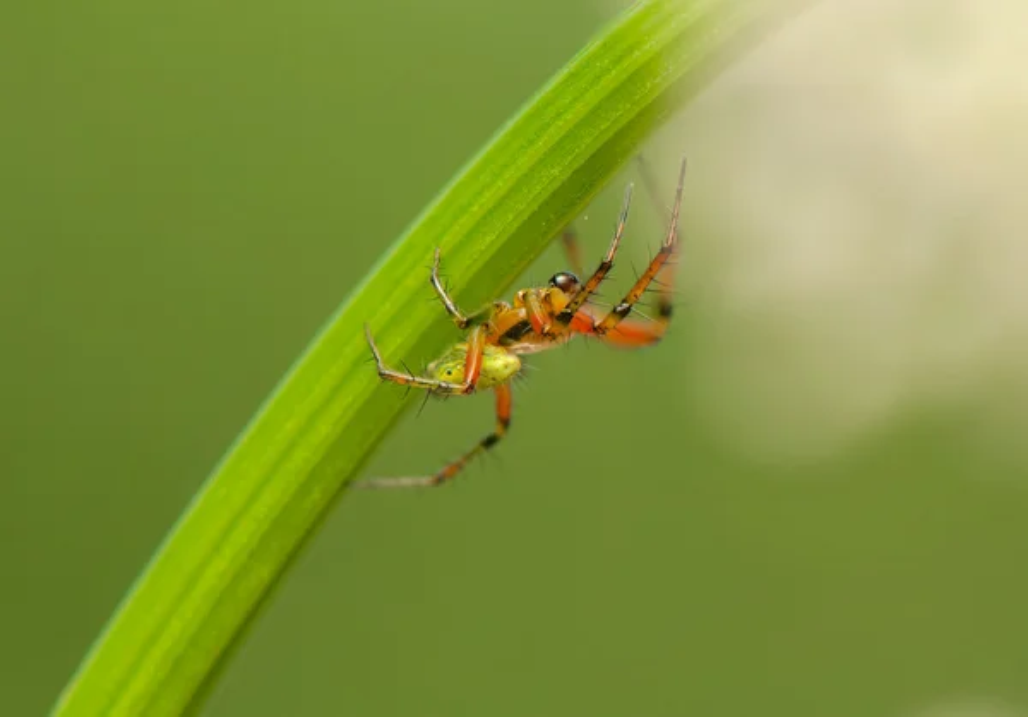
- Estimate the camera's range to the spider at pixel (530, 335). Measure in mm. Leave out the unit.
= 50
